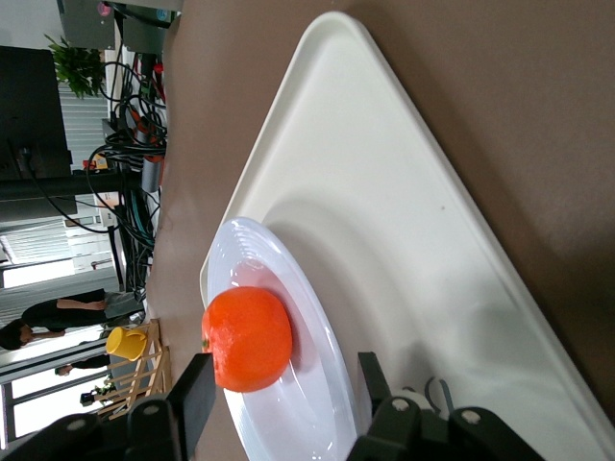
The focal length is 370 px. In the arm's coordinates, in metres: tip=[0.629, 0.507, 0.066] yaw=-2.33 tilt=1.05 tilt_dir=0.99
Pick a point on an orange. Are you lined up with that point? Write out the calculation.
Orange: pixel (248, 339)
Spot straight below the gripper: (327, 351)
Offset right in the image ≈ -0.068 m
Offset up in the image ≈ -0.024 m, ignoring height (the point only appears above the landing spot because of the viewpoint)
Image right, in the arm's axes = (cos(yaw), sin(yaw)) = (cos(-2.33), sin(-2.33)) = (-0.688, -0.725)
Image up, in the arm's axes = (-sin(yaw), cos(yaw)) = (0.725, -0.688)
Move = offset right × image right + offset up × image up = -0.068 × (-0.688, -0.725) + (-0.024) × (0.725, -0.688) = (0.029, 0.066) m
Goal = tip + move = (0.629, 0.507) + (0.029, 0.066) = (0.658, 0.573) m
Distance to move = √(0.029² + 0.066²) = 0.072 m
Lined up (within 0.02 m)? 0.072 ≥ 0.02, so no
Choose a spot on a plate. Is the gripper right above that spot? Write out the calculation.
Plate: pixel (317, 384)
Spot straight below the gripper: (327, 351)
Offset right in the image ≈ -0.046 m
Offset up in the image ≈ -0.058 m
Image right, in the arm's axes = (cos(yaw), sin(yaw)) = (cos(-2.33), sin(-2.33)) = (-0.688, -0.725)
Image up, in the arm's axes = (-sin(yaw), cos(yaw)) = (0.725, -0.688)
Move = offset right × image right + offset up × image up = -0.046 × (-0.688, -0.725) + (-0.058) × (0.725, -0.688) = (-0.010, 0.073) m
Goal = tip + move = (0.629, 0.507) + (-0.010, 0.073) = (0.619, 0.580) m
Distance to move = √((-0.010)² + 0.073²) = 0.074 m
Lined up (within 0.02 m)? 0.074 ≥ 0.02, so no
